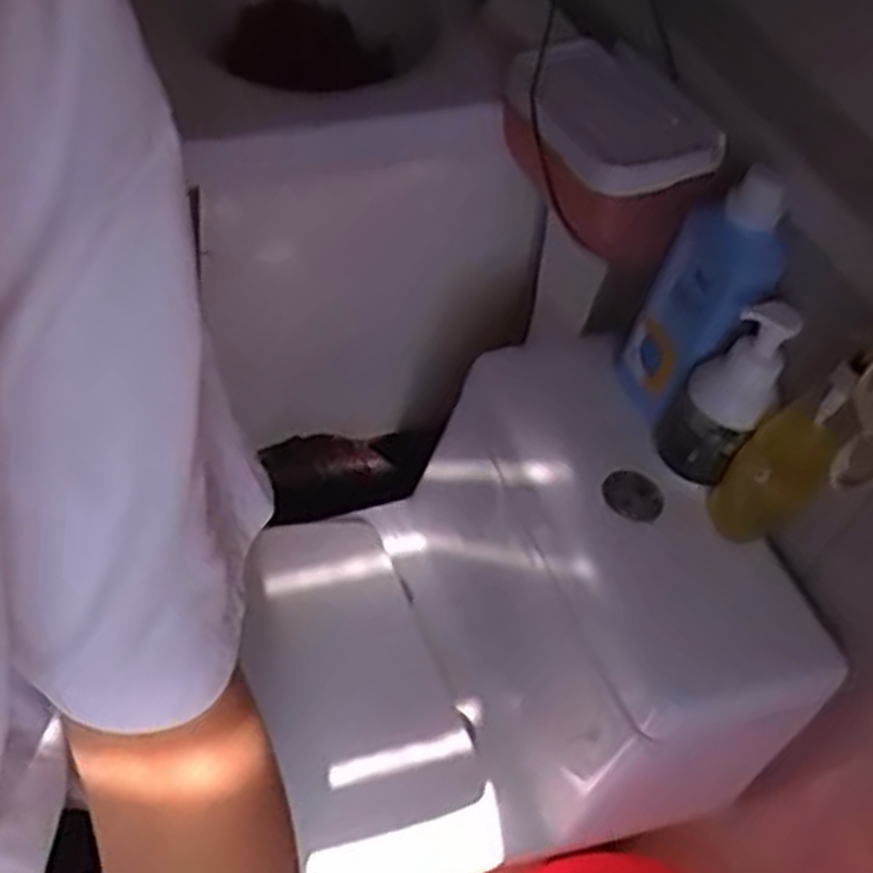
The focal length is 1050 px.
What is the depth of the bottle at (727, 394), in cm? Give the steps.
Opposite edges: (795, 309), (671, 470)
Real size ≈ 18.5 cm
Size in the image = √((795 - 671)² + (470 - 309)²) = 203 px
Distance = focal length · real size / size in the image = 1050 · 18.5 / 203 = 95.7 cm
